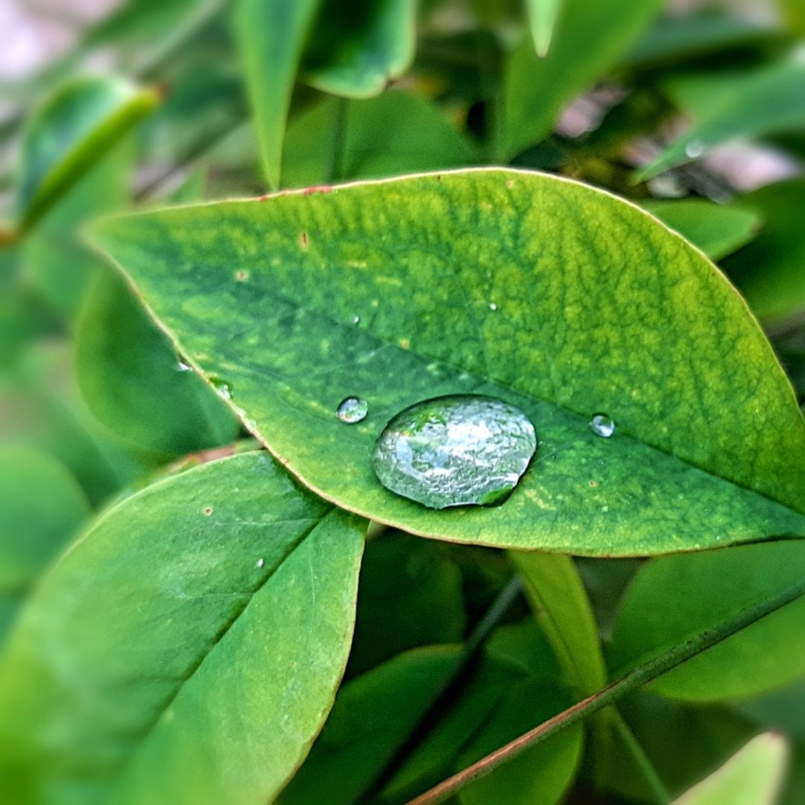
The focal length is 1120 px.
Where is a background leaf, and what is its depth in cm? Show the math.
Location: (73, 137)
Edges: (17, 225), (124, 80)
Size in the image = sqrt((124 - 17)**2 + (225 - 80)**2) = 180 px
True size ~ 1.6 cm
Depth = focal length * true size / size in the image = 1120 * 1.6 / 180 = 10.0 cm
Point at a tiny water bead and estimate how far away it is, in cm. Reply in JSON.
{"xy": [455, 451], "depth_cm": 6.1}
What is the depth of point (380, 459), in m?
0.060
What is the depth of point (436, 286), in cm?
6.0
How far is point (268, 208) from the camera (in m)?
0.060
